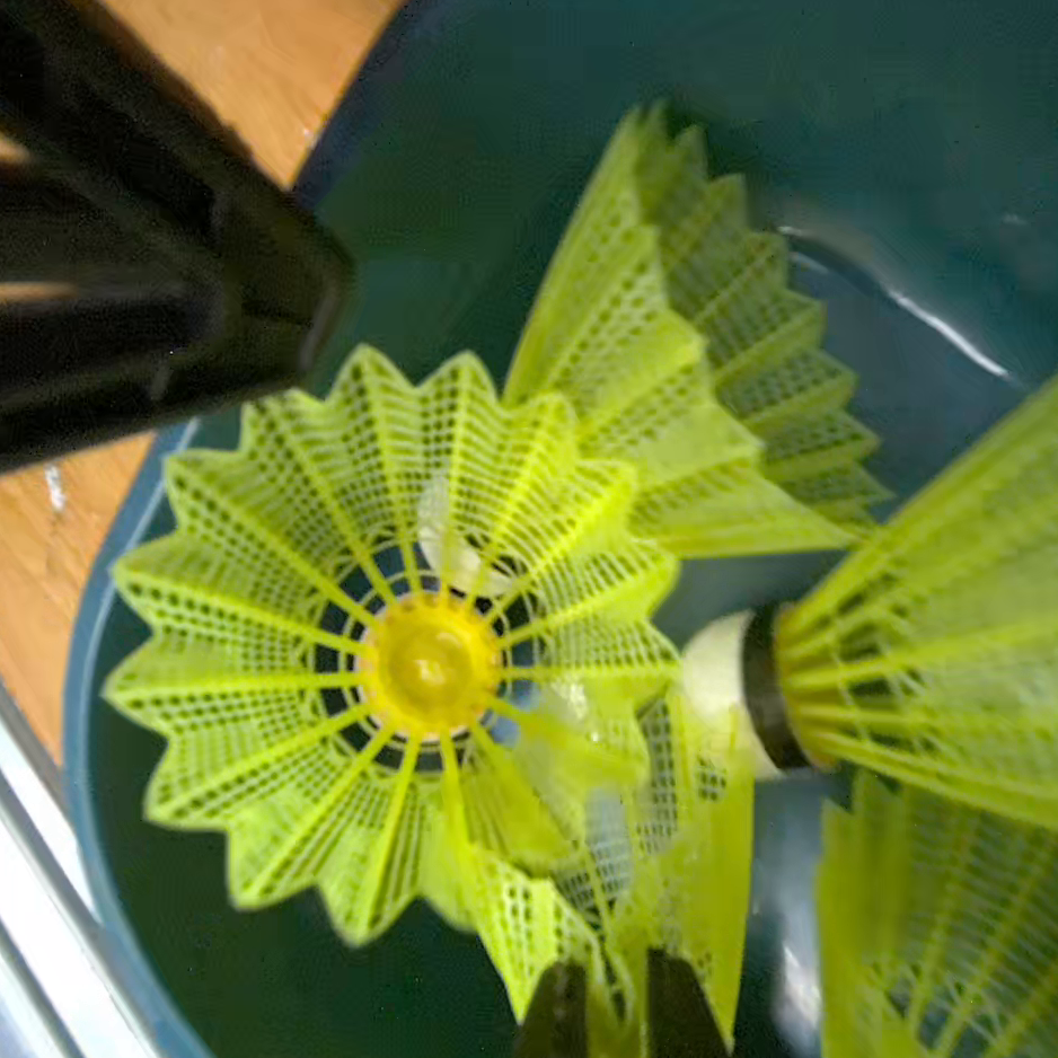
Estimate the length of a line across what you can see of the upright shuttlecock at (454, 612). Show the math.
Real size ≈ 7.5 cm
Opposite edges: (162, 759), (628, 526)
Size in the image = √((628 - 162)² + (759 - 526)²) = 521 px
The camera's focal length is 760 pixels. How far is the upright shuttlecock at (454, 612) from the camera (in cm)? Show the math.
Depth = focal length × real size / size in the image = 760 × 7.5 / 521 = 10.9 cm
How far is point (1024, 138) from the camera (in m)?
0.079
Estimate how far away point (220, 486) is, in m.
0.102
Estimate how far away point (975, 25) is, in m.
0.072
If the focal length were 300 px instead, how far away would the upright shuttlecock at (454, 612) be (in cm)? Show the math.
Depth = focal length × real size / size in the image = 300 × 7.5 / 521 = 4.3 cm
